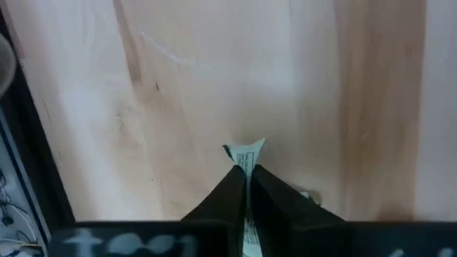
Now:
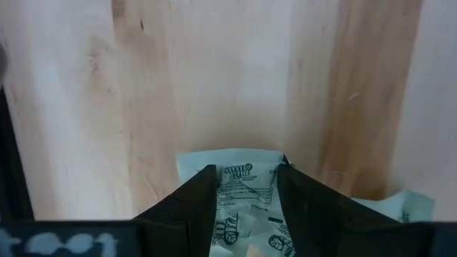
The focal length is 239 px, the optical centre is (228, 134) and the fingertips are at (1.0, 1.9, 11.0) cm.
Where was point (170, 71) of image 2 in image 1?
[187, 124]
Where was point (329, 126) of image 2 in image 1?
[346, 164]
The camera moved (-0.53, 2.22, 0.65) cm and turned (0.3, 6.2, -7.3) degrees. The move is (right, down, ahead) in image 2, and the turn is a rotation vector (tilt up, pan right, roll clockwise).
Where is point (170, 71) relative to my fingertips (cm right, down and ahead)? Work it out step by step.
In image 1: (187, 124)
Lens distortion: small
Without the rotation = (187, 124) rotated by (-0.3, -6.2, 7.3) degrees = (161, 118)
Disparity in y = 118 - 71 = 47 px
Pixels from centre = 118 - 134 = -16 px
Depth = (focal length × move down - pixels from centre × move ahead) / disparity = (239 × 2.22 - (-16) × 0.65) / 47 = (530.58 - (-10.4)) / 47 = 540.98 / 47 = 11.5 cm
Right of the camera = (x - centre x) × depth / focal length = (170 - 228) × 11.5 / 239 = -2.8 cm
Down from the camera = (y - centre y) × depth / focal length = (71 - 134) × 11.5 / 239 = -3.0 cm
From the fingertips = (right, down, depth) - fingertips = (-2.8, -3.0, 11.5) - (1.0, 1.9, 11.0) = (-3.8, -4.9, 0.5) cm
Is that point where the fingertips would close? no
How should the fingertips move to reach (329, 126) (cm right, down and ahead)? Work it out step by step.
In image 1: (346, 164)
Lens distortion: small
Without the rotation = (346, 164) rotated by (-0.3, -6.2, 7.3) degrees = (311, 176)
Disparity in y = 176 - 126 = 50 px
Pixels from centre = 176 - 134 = 42 px
Depth = (focal length × move down - pixels from centre × move ahead) / disparity = (239 × 2.22 - 42 × 0.65) / 50 = (530.58 - 27.3) / 50 = 503.28 / 50 = 10.1 cm
Right of the camera = (x - centre x) × depth / focal length = (329 - 228) × 10.1 / 239 = 4.3 cm
Down from the camera = (y - centre y) × depth / focal length = (126 - 134) × 10.1 / 239 = -0.3 cm
From the fingertips = (right, down, depth) - fingertips = (4.3, -0.3, 10.1) - (1.0, 1.9, 11.0) = (3.3, -2.2, -0.9) cm
Is that point where the fingertips would close? no
